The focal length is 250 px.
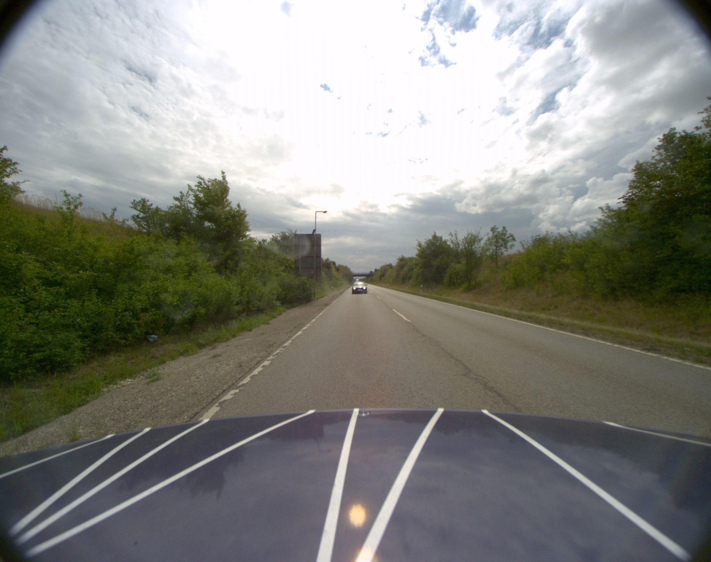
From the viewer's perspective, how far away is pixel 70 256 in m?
6.57

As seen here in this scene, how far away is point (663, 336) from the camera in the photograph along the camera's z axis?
720 centimetres

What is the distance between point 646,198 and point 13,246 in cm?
2038

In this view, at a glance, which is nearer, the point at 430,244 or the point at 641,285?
the point at 641,285

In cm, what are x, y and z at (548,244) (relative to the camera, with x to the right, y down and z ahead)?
(1268, -260, 1654)

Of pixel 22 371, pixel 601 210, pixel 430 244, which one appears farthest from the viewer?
pixel 430 244

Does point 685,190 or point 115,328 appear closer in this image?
point 115,328

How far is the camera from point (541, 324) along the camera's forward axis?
29.3ft

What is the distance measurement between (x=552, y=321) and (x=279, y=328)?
1033cm

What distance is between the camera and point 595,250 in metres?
11.6

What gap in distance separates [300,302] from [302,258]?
15.0 ft

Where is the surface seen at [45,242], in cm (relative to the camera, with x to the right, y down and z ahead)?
(-742, -97, 594)

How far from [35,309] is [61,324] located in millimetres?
833

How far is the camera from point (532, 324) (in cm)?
905

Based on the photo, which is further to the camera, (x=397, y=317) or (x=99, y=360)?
(x=397, y=317)

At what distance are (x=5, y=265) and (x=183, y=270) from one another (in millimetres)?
4879

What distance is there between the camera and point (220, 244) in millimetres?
16944

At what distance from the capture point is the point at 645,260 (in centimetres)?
990

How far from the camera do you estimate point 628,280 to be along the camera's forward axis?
925 centimetres

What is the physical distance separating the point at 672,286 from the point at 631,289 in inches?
48.8

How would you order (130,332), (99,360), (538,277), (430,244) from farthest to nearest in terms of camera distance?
(430,244)
(538,277)
(130,332)
(99,360)

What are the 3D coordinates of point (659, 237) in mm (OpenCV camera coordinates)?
(10510, -1612, 8687)

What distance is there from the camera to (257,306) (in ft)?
41.7
